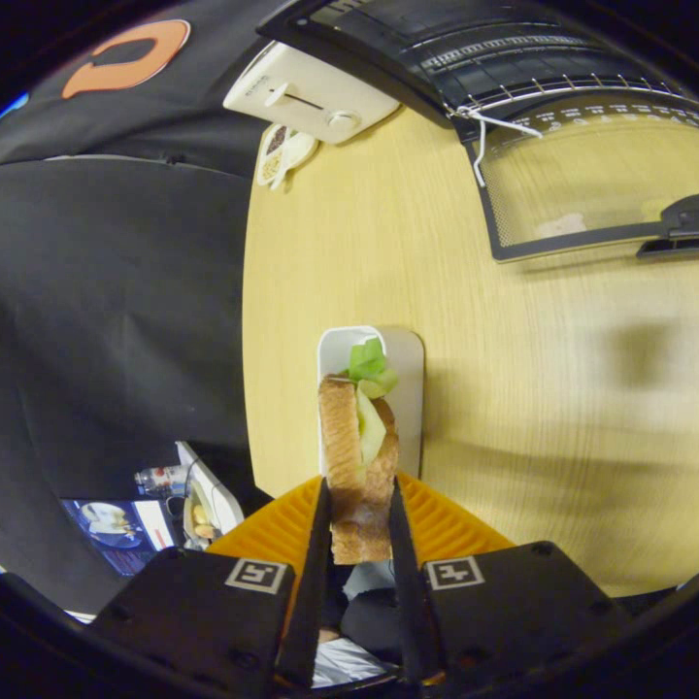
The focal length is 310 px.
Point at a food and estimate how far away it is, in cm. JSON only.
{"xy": [367, 472], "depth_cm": 12.4}
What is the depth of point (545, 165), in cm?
15.4
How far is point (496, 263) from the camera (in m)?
0.194
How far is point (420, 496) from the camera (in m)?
0.114
